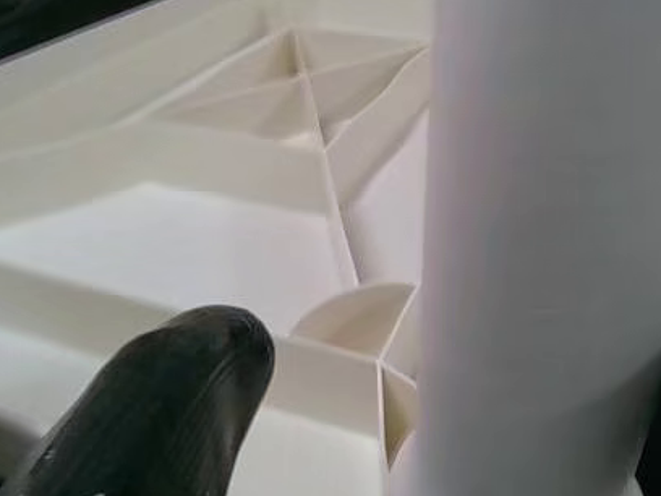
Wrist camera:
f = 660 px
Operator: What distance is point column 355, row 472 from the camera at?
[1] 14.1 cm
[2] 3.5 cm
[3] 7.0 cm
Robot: 1
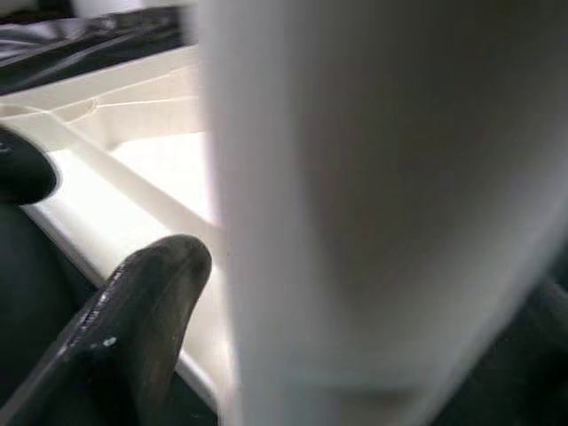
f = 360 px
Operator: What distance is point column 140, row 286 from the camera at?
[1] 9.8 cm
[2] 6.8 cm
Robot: 2
